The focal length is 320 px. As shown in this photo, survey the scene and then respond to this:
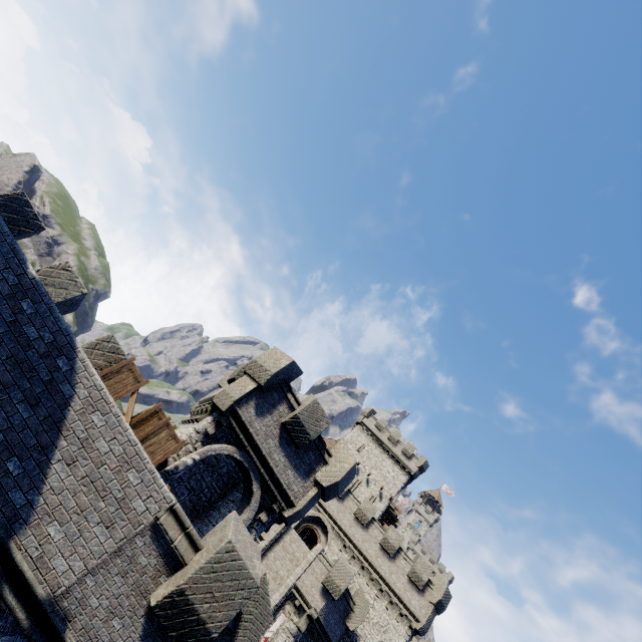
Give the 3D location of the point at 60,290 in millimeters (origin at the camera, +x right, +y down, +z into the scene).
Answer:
(-9003, -1058, 11102)

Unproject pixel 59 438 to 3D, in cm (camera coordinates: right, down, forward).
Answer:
(-551, 249, 677)

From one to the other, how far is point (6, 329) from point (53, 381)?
145 cm

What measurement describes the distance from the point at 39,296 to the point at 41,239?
3445 inches

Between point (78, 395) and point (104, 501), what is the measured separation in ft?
7.64

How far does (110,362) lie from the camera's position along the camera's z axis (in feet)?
36.9

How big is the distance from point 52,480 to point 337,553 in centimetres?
2699

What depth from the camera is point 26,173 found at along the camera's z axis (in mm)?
71438

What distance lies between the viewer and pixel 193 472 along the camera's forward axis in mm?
15344

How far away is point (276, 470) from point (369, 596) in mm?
20902

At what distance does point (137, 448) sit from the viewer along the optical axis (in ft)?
24.3

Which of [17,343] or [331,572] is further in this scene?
[331,572]

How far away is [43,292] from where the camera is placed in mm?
7336

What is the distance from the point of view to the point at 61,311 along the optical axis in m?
11.7

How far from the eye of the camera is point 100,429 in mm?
7156

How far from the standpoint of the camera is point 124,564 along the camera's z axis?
22.1ft

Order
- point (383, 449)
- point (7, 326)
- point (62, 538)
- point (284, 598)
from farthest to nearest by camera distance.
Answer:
point (383, 449) > point (284, 598) > point (7, 326) > point (62, 538)

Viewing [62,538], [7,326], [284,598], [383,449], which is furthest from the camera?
[383,449]

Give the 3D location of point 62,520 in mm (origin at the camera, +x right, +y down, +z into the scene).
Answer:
(-5186, 3998, 6445)

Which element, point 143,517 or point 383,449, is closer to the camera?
point 143,517

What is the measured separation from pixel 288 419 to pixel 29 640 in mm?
8685

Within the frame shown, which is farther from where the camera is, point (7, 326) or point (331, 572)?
point (331, 572)

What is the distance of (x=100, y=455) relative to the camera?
23.1 ft
